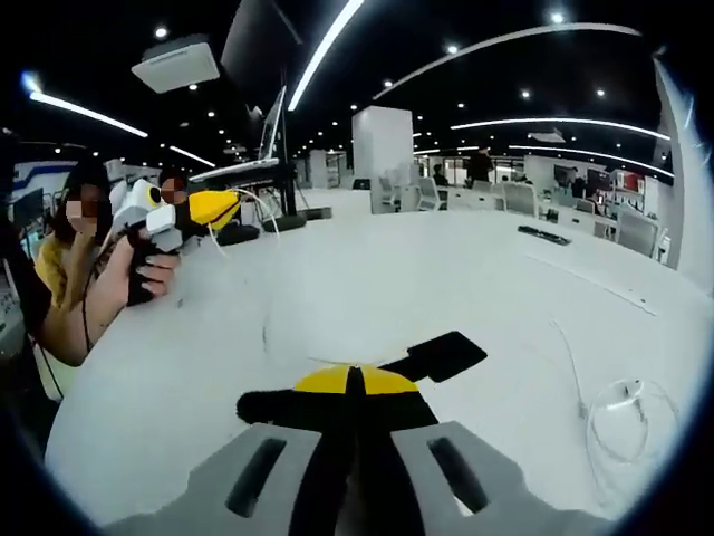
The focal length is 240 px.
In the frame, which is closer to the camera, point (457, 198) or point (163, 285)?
point (163, 285)

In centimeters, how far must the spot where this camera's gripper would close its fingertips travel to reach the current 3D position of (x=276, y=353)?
6.8

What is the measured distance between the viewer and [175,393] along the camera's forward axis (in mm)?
100

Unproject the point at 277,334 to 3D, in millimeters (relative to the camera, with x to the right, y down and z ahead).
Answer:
(-59, 51, 168)

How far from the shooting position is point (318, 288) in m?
0.244

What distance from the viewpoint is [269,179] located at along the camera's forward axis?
2.503ft

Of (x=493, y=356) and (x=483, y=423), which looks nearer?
(x=483, y=423)

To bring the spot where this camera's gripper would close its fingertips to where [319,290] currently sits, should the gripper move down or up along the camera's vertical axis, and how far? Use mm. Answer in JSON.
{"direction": "up", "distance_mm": 31}

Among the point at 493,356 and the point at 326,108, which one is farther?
the point at 326,108

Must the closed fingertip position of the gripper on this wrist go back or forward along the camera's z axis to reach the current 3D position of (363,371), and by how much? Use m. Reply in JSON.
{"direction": "back", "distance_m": 0.027}

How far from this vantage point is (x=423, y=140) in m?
5.239

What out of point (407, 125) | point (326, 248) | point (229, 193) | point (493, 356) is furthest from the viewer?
point (407, 125)

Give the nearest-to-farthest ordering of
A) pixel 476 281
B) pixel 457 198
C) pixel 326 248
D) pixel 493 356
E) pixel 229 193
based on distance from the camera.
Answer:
pixel 493 356
pixel 229 193
pixel 476 281
pixel 326 248
pixel 457 198

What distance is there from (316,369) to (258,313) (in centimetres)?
9.2

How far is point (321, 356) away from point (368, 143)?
498.7cm

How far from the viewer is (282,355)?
0.146 metres

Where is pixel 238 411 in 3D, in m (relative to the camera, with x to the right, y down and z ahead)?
(-0.063, 0.078, 0.098)

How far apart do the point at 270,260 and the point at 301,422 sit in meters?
0.300

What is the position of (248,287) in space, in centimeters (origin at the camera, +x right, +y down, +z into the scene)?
(-12.2, 2.3, 25.1)

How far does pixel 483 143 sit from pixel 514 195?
12.819ft

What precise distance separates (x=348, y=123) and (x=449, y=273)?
5867 millimetres

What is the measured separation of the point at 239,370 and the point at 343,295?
123 mm

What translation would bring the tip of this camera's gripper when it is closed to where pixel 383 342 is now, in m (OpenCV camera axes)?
(0.008, -0.003, 0.030)

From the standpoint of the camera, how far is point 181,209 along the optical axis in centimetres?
18.0

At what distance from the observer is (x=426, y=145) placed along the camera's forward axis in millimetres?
5249

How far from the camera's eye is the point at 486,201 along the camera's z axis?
2.386 metres

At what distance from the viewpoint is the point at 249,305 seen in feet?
0.691
